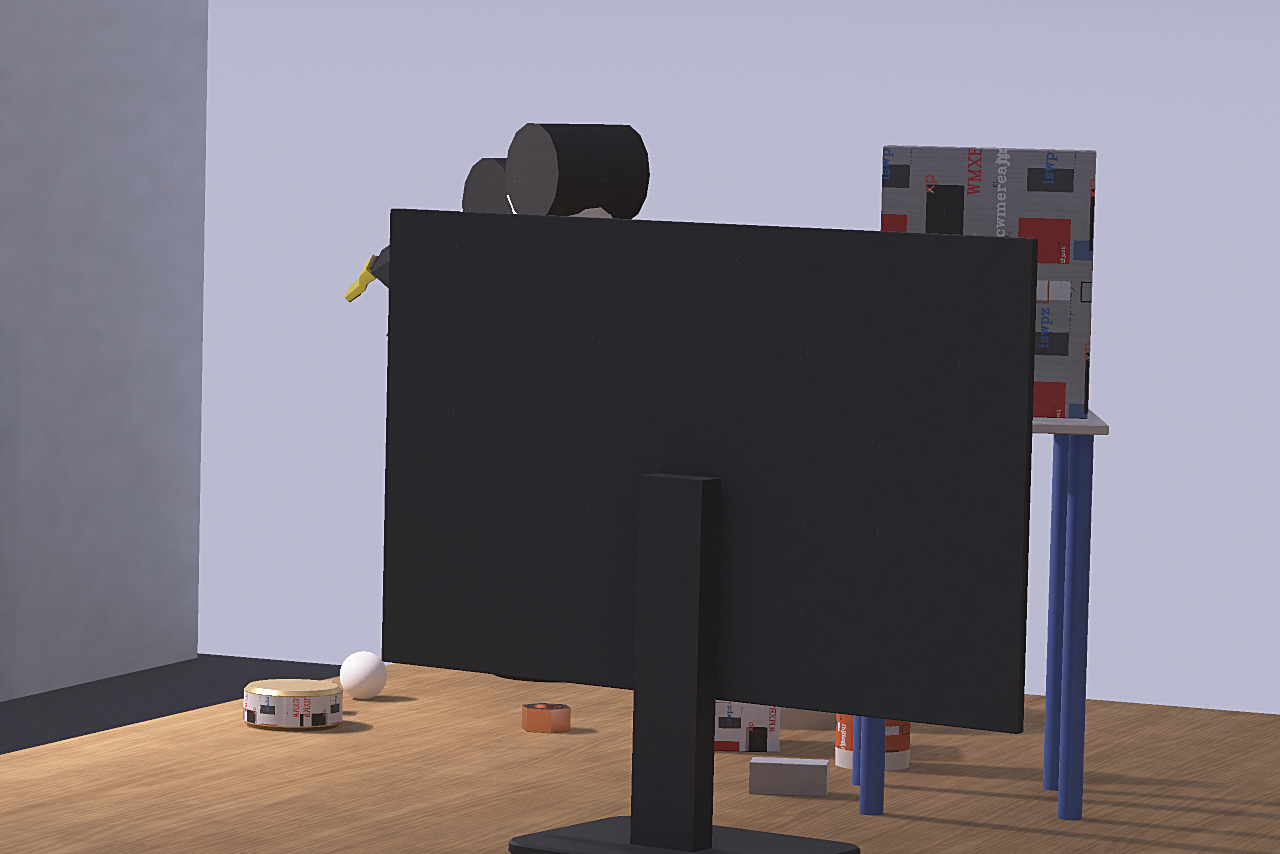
### Less than 6 m between the lens and the block at pixel <789, 776>? Return a boolean.
true

### Estimate how far from the lens the surface at <1076, 387> is. Measure in metres.
approximately 3.72 m

### Which one's further back, the surface at <425, 638> or the ball at pixel <363, 675>?
the ball at pixel <363, 675>

### What's the depth to the nut at pixel <546, 718>, in metres?
approximately 4.10 m

### Depth-wise, the can at pixel <293, 705> or the surface at <683, 764>: which comes first?
the surface at <683, 764>

